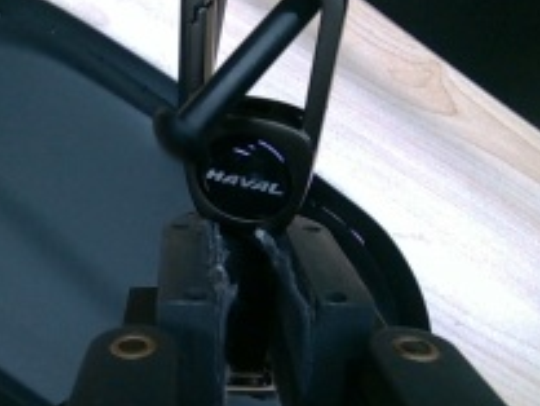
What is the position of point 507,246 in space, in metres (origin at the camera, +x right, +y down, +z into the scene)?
(0.112, 0.022, 0.284)

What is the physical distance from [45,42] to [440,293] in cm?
21.9

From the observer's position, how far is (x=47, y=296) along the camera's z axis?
0.785ft

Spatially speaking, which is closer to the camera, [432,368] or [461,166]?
[432,368]

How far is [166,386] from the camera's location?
0.207ft

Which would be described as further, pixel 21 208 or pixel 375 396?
pixel 21 208

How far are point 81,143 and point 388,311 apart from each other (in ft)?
0.528

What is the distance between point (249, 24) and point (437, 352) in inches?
9.21

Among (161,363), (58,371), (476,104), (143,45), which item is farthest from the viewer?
(476,104)

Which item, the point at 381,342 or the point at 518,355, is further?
the point at 518,355

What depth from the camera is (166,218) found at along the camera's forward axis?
0.832 ft

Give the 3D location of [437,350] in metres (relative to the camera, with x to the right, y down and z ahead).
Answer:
(0.021, 0.019, 0.075)

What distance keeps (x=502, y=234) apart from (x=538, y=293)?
0.107 ft

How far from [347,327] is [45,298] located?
0.650ft

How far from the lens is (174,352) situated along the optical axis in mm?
70

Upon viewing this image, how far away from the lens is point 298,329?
0.261 ft

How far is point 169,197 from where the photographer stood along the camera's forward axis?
256mm

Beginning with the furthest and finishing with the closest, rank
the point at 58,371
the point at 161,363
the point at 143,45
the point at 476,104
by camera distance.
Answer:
the point at 476,104
the point at 143,45
the point at 58,371
the point at 161,363

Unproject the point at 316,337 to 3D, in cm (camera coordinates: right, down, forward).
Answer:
(0.6, 1.8, 7.6)

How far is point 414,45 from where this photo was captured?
294mm

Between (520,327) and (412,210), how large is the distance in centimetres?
7.4

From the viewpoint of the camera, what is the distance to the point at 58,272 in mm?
242

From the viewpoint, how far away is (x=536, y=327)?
280 millimetres
